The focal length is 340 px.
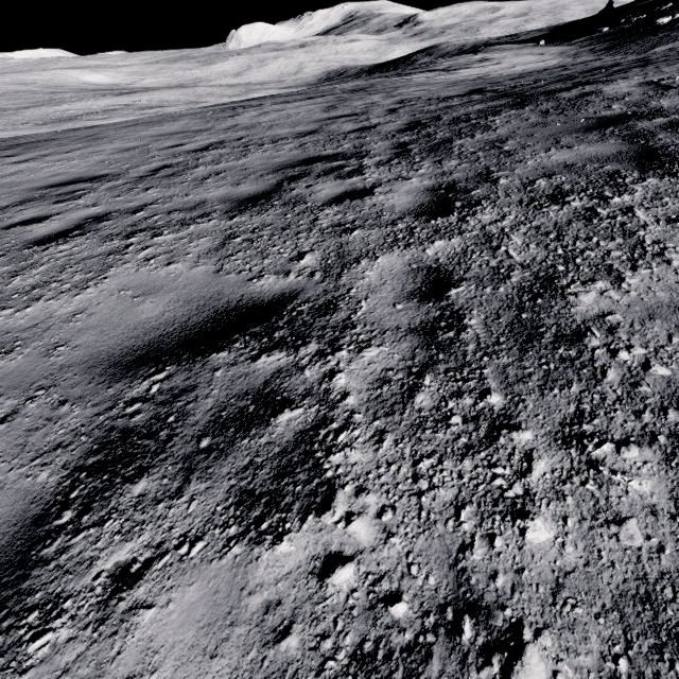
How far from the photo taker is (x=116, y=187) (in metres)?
5.22

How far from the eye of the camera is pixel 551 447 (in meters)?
1.33

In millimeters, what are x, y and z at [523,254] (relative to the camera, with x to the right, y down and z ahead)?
(1298, -602, 2395)

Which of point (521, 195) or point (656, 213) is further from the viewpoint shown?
point (521, 195)

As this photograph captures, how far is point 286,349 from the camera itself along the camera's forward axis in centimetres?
192

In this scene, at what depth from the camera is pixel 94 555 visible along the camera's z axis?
1.21 metres

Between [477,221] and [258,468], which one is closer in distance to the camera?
[258,468]

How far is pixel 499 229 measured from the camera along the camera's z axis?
2713 millimetres

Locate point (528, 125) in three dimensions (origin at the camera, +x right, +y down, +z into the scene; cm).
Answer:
(284, -321, 509)

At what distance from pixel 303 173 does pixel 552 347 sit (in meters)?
4.10

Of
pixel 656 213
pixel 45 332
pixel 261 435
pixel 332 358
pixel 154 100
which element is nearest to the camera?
pixel 261 435

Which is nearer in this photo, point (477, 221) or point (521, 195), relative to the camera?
point (477, 221)

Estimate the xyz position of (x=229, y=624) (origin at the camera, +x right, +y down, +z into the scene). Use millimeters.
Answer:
(-329, 855, 1019)

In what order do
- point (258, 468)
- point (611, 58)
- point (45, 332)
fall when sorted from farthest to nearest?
point (611, 58), point (45, 332), point (258, 468)

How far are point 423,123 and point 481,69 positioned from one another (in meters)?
16.2

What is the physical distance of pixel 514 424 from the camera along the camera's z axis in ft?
4.64

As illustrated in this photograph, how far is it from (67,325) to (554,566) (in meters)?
2.97

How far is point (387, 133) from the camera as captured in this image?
625cm

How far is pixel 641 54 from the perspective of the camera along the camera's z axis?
1378cm

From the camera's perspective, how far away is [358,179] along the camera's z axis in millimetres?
4188

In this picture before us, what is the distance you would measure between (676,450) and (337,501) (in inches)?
49.7

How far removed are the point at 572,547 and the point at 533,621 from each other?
0.86ft

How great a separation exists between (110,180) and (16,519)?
5.91 m
